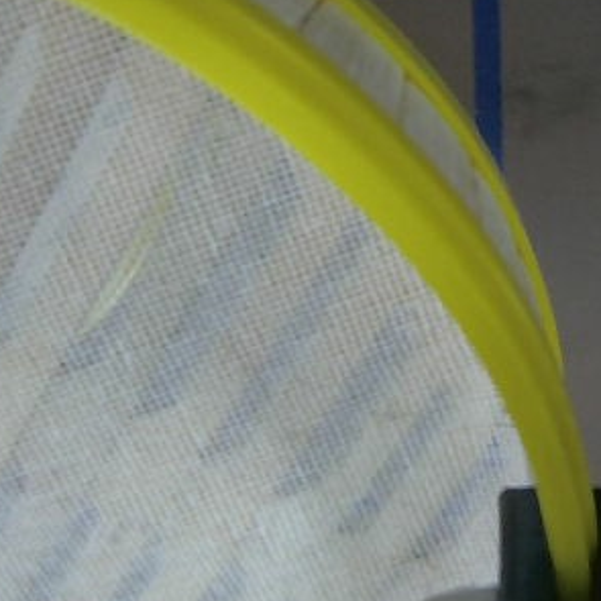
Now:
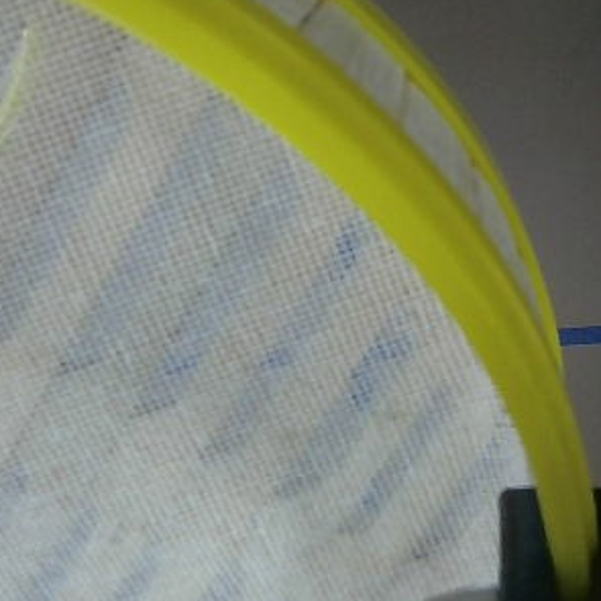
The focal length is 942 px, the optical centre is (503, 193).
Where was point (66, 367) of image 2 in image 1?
moved
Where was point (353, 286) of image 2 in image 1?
moved
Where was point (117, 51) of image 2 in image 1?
moved
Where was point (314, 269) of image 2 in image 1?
moved
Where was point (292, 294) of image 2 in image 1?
moved
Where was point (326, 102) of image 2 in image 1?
moved
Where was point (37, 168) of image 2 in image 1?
moved
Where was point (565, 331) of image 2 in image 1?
out of view
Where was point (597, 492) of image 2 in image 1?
on the gripper
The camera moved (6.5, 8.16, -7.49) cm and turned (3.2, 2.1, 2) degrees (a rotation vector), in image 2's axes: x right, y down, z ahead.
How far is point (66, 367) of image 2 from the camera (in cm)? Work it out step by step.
In image 1: it moved, so can't triangulate
Depth by eye ≈ 15.8 cm
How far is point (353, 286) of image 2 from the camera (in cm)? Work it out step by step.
In image 1: it moved, so can't triangulate
Depth by eye ≈ 15.7 cm
